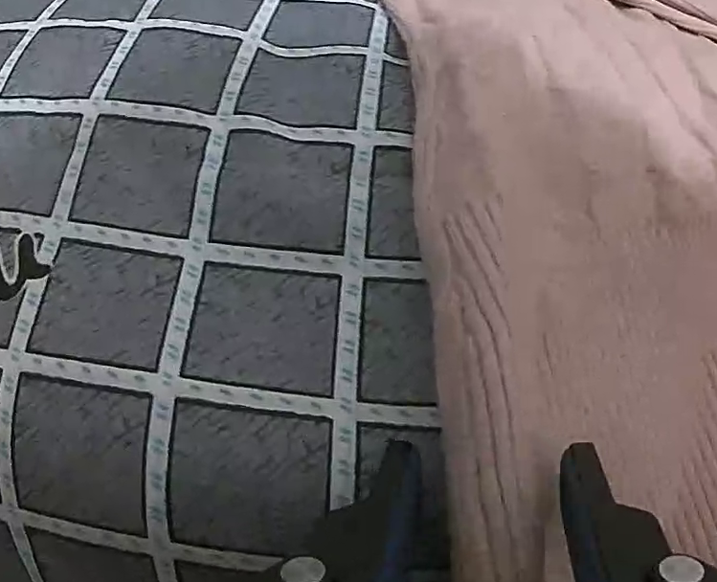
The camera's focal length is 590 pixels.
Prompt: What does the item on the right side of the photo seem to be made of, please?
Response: Soft, ribbed knit fabric

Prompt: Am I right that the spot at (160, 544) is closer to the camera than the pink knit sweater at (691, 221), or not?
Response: Yes.

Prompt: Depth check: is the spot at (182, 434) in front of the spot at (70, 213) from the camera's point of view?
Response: Yes.

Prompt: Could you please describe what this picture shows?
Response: A gripper's two dark jaws are held over a dark grey fabric with a pale grid pattern, with a pink ribbed cloth item lying over its right side.

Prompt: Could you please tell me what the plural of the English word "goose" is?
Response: Geese

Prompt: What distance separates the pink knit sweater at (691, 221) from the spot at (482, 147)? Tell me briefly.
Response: approx 65mm

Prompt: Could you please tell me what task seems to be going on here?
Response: The gripper seems to be about to grasp or fold a piece of cloth.

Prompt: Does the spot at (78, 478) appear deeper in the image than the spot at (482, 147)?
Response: No.

